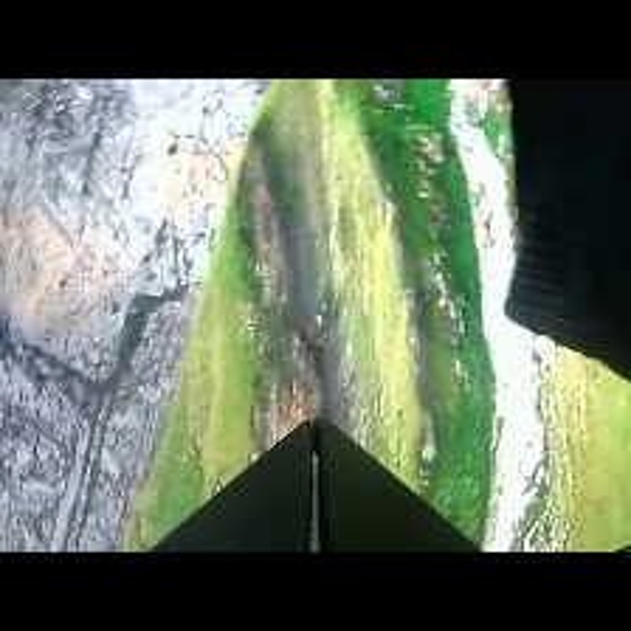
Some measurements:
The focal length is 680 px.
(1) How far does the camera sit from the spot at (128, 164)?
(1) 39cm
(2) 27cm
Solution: 1
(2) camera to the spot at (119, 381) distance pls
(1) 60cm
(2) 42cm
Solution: 2
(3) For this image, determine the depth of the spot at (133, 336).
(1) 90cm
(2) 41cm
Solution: 2
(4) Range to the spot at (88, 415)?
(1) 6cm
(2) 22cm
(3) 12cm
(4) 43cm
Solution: 4
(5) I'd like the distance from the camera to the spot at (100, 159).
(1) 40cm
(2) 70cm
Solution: 1
